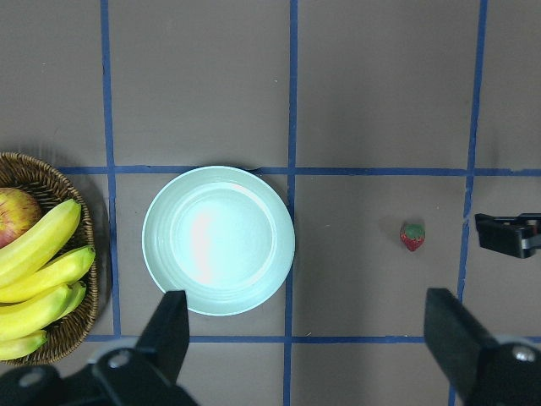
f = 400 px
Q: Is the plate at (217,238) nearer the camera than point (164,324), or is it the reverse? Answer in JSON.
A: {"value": "point (164,324)"}
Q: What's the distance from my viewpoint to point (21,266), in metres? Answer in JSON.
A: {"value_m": 0.449}
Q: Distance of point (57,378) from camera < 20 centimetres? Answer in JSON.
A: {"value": true}
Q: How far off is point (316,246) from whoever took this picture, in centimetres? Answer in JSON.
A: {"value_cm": 53.6}
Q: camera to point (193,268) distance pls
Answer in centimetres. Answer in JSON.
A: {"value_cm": 53.1}
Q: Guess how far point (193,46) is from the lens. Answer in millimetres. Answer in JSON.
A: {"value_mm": 501}
